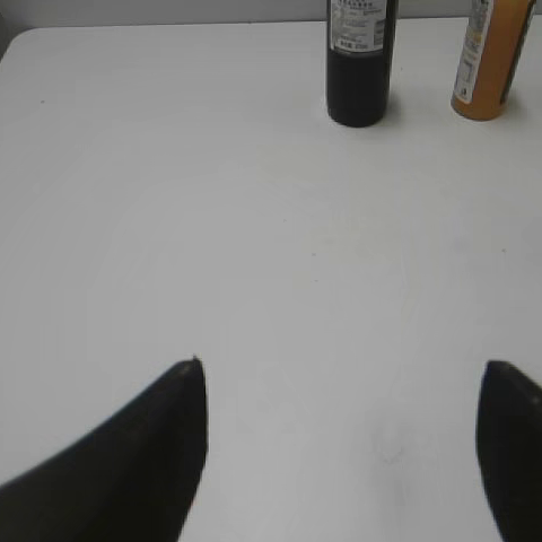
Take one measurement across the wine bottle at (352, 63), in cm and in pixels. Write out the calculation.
True span ≈ 5.6 cm
Opposite edges: (327, 63), (391, 64)
Span in the image = √((391 − 327)² + (64 − 63)²) = 64 px
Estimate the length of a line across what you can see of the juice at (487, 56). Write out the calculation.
True span ≈ 4.9 cm
Opposite edges: (462, 50), (517, 63)
Span in the image = √((517 − 462)² + (63 − 50)²) = 57 px
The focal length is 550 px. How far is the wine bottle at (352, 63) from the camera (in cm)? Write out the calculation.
Depth = focal length × true span ÷ span in the image = 550 × 5.6 ÷ 64 = 48.1 cm
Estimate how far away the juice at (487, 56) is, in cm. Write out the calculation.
Depth = focal length × true span ÷ span in the image = 550 × 4.9 ÷ 57 = 47.3 cm
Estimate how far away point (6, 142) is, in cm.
49.6
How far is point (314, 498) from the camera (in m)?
0.298
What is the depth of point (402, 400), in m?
0.335
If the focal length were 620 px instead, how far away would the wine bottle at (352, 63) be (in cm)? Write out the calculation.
Depth = focal length × true span ÷ span in the image = 620 × 5.6 ÷ 64 = 54.2 cm
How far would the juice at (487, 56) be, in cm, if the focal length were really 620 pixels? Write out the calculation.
Depth = focal length × true span ÷ span in the image = 620 × 4.9 ÷ 57 = 53.3 cm
